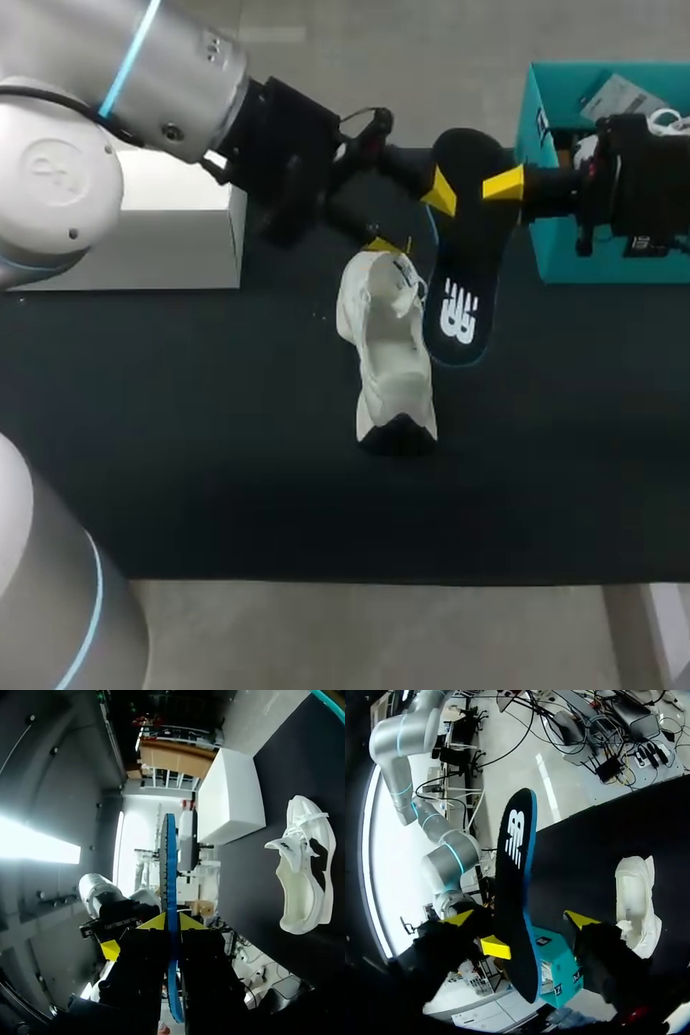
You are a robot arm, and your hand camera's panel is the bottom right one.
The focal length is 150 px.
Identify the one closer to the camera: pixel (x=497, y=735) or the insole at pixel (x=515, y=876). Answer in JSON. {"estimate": "insole at pixel (x=515, y=876)"}
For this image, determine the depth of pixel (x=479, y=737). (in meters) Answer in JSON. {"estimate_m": 2.572}
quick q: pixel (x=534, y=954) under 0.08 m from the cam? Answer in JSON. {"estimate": false}
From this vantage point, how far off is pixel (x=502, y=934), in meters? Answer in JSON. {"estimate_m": 0.166}
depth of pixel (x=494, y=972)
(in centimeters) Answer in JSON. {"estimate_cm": 316.2}
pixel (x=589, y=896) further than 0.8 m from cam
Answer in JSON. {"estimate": false}
